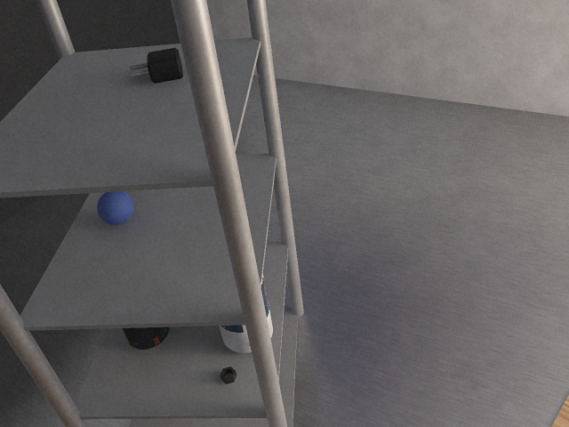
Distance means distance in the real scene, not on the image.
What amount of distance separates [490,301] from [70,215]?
872mm

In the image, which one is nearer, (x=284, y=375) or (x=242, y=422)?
(x=242, y=422)

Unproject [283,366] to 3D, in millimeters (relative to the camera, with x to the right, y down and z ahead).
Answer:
(-2, 230, 800)

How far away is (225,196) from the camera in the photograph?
14.86 inches

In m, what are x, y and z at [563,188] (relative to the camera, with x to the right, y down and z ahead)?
(0.559, -0.051, 1.069)

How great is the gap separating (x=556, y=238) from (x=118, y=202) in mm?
771

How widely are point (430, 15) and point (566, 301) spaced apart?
0.768 m

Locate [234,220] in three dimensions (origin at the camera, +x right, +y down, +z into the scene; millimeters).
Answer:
(-37, 5, 391)

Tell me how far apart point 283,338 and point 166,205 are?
327mm

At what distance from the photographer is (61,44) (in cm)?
60.8

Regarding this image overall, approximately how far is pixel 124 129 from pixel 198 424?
462mm

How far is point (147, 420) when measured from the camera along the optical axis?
0.754 m

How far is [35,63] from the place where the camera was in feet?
3.805

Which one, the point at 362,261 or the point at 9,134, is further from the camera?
the point at 362,261

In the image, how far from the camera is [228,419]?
0.742 meters

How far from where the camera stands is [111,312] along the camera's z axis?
502mm

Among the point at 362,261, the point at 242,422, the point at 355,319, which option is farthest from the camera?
the point at 362,261

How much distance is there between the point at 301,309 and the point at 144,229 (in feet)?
1.179

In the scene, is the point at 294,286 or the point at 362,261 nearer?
the point at 294,286

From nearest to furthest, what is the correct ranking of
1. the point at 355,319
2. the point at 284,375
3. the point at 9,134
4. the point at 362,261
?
the point at 9,134, the point at 284,375, the point at 355,319, the point at 362,261

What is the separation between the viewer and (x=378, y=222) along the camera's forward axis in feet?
3.428

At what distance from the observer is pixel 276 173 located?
2.304 ft

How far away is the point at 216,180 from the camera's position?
371mm
